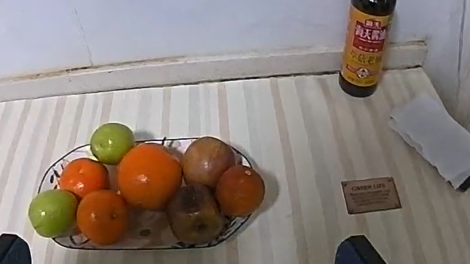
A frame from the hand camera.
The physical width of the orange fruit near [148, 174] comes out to 0.070 metres.
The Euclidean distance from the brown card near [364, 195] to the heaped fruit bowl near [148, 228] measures 0.272 metres.
